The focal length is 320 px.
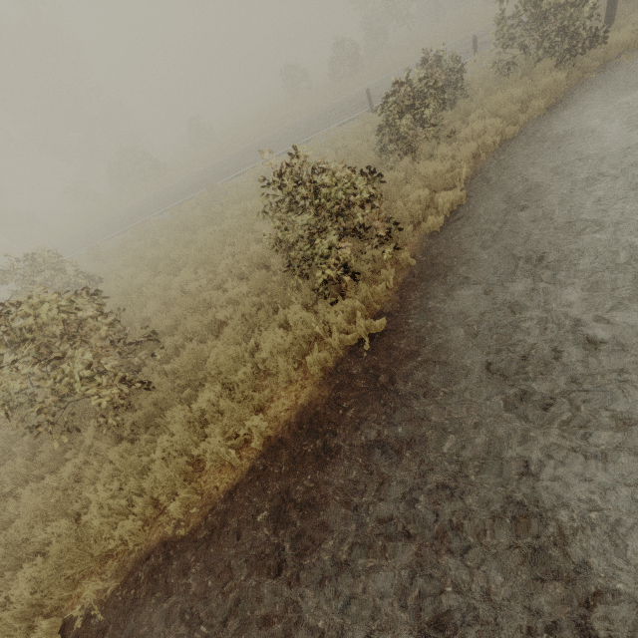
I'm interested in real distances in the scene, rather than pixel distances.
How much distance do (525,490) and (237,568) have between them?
3.17 meters

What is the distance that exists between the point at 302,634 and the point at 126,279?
11804 mm

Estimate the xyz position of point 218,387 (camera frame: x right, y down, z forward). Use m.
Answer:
(-1.61, 1.09, 5.11)

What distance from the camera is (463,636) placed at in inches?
103

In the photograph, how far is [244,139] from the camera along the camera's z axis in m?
26.0

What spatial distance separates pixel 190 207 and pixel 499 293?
14.4 meters

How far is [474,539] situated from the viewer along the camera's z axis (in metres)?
3.00

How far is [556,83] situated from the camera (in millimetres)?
8555

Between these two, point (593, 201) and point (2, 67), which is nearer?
point (593, 201)

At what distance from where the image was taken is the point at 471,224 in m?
6.46

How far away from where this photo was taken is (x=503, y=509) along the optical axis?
10.1ft

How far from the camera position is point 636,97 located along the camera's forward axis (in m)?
7.62

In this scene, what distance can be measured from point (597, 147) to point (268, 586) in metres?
9.75

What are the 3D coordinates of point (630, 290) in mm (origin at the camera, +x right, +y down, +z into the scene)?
(4097, -374, 4195)

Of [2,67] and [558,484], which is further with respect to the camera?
[2,67]

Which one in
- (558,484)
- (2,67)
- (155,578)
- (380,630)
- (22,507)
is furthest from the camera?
(2,67)

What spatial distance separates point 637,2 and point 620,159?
10775mm

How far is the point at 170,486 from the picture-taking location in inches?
174

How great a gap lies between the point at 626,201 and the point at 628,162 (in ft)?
4.57

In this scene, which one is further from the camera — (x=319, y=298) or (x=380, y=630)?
(x=319, y=298)

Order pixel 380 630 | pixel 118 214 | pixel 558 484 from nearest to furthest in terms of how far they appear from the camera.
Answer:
pixel 380 630 < pixel 558 484 < pixel 118 214
